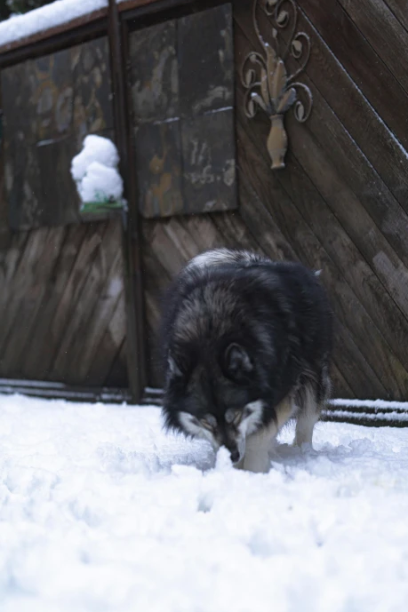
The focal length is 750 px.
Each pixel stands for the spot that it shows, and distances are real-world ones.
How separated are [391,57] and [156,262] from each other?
2.50 meters

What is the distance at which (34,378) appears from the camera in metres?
7.06

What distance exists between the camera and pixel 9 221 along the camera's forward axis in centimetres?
711

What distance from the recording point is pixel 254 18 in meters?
5.18

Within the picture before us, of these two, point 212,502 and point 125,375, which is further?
point 125,375

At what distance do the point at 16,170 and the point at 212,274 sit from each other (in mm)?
3983

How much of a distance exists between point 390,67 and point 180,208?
6.44 ft

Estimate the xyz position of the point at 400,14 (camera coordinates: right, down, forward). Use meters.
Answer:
(1.17, -1.73, 4.45)

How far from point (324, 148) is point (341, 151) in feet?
0.46

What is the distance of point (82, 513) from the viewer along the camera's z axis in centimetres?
274

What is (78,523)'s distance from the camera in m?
2.64

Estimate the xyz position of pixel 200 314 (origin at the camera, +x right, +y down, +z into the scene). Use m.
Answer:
(-0.02, 0.04, 3.40)

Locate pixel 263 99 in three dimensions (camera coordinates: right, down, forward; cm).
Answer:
(41, -142, 515)

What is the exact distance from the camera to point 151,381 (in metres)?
6.18

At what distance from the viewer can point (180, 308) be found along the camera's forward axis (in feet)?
11.7

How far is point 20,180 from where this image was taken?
6953 mm

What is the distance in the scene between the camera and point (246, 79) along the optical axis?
5.28 meters

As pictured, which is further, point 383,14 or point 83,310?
point 83,310

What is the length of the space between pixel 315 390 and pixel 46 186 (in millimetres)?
3802

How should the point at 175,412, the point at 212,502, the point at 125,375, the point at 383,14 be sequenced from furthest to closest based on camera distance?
the point at 125,375, the point at 383,14, the point at 175,412, the point at 212,502

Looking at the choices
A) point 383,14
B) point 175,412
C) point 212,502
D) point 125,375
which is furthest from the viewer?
point 125,375

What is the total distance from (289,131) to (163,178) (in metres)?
1.22

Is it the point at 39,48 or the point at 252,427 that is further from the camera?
the point at 39,48
